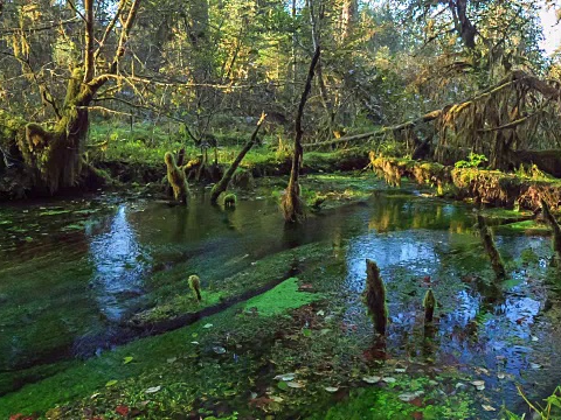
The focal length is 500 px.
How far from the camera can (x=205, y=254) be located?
7.66m

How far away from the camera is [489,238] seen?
5.96 m

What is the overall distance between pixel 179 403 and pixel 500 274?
4290 mm

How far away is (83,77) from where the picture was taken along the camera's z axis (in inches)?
464

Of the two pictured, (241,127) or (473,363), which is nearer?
(473,363)

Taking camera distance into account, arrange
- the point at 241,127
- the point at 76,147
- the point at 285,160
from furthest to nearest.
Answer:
the point at 241,127 → the point at 285,160 → the point at 76,147

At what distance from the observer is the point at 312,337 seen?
4.60m

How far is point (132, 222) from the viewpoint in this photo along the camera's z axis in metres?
9.94

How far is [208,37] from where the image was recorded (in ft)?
53.1

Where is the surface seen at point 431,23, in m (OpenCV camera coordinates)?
(5.09, -6.27, 16.59)

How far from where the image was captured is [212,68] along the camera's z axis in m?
15.8

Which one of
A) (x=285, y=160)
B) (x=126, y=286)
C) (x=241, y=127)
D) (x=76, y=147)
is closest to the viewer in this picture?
(x=126, y=286)

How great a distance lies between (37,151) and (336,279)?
8.33 meters

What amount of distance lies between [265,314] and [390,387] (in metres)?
1.85

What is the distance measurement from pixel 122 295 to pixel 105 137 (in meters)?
11.9

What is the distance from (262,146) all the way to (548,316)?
15.2 meters

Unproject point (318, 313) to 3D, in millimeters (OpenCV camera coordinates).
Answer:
(398, 1080, 5183)

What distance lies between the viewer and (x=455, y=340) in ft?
14.6

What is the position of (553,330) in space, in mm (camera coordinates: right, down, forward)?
(2527, 1120, 4537)

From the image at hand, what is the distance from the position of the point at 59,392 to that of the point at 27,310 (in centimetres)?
198

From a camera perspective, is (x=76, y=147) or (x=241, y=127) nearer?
(x=76, y=147)

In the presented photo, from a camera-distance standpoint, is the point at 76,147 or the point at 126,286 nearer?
the point at 126,286

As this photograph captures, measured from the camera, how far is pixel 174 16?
1436 cm
